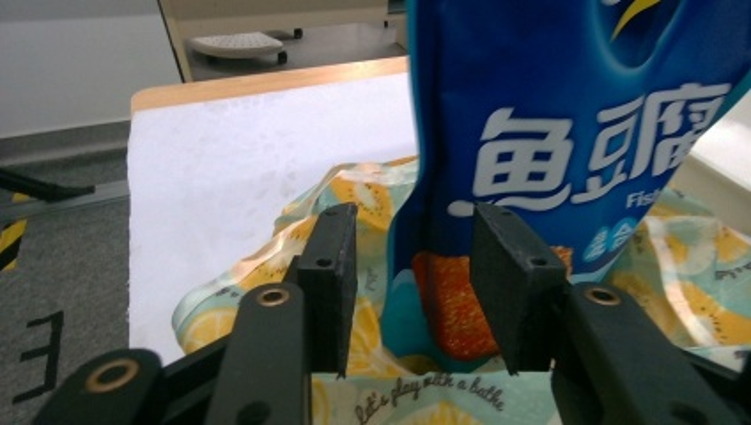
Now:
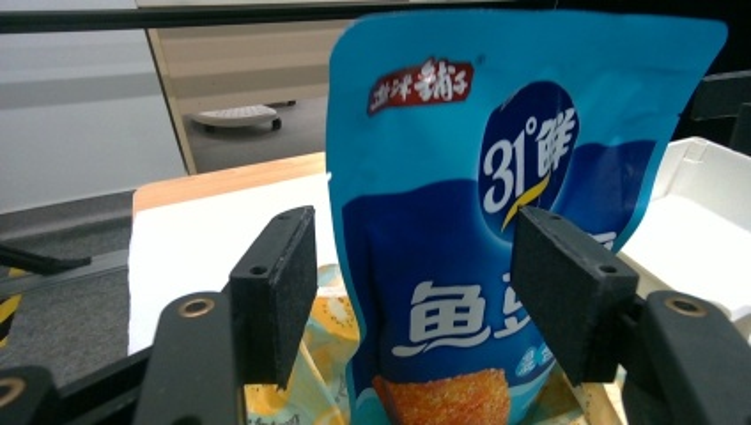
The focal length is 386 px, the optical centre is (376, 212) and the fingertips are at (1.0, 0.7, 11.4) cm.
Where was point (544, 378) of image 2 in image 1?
[610, 266]
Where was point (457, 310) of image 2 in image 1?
[536, 157]
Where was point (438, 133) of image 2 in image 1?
out of view
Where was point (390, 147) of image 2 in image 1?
out of view
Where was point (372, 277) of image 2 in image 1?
[438, 95]
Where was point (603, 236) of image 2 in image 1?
[714, 88]
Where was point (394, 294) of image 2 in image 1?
[462, 122]
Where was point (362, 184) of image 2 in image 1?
out of view
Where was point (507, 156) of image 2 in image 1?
out of view
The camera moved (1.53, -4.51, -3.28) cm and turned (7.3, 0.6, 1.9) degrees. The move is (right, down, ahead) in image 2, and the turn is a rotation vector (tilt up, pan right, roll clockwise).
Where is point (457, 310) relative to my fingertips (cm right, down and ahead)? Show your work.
In image 1: (536, 157)
Lens distortion: small
With the camera's turn undone = (536, 157) rotated by (-7.3, -0.6, -1.9) degrees = (529, 202)
Parallax in y = 202 − 310 = -108 px
Pixels from centre = 202 − 212 = -10 px
Depth = (focal length × move down − pixels from centre × move ahead) ÷ parallax = (386 × (-4.51) − (-10) × (-3.28)) ÷ (-108) = (-1740.86 − 32.8) ÷ (-108) = -1773.66 ÷ (-108) = 16.4 cm
Right of the camera = (x − centre x) × depth ÷ focal length = (457 − 376) × 16.4 ÷ 386 = 3.4 cm
Down from the camera = (y − centre y) × depth ÷ focal length = (310 − 212) × 16.4 ÷ 386 = 4.2 cm
Offset = (right, down, depth) − fingertips = (3.4, 4.2, 16.4) − (1.0, 0.7, 11.4) = (2.4, 3.5, 5.0) cm
Would closing now pinch that exact spot? no
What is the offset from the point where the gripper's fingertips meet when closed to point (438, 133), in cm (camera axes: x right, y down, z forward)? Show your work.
In image 1: out of view, so can't triangulate
Depth by eye ≈ 12.3 cm
Right of the camera = (x − centre x) × depth ÷ focal length = (438 − 376) × 12.3 ÷ 386 = 2.0 cm
Down from the camera = (y − centre y) × depth ÷ focal length = (133 − 212) × 12.3 ÷ 386 = -2.5 cm
Offset = (right, down, depth) − fingertips = (2.0, -2.5, 12.3) − (1.0, 0.7, 11.4) = (1.0, -3.2, 0.9) cm
Would closing now pinch that exact spot? no
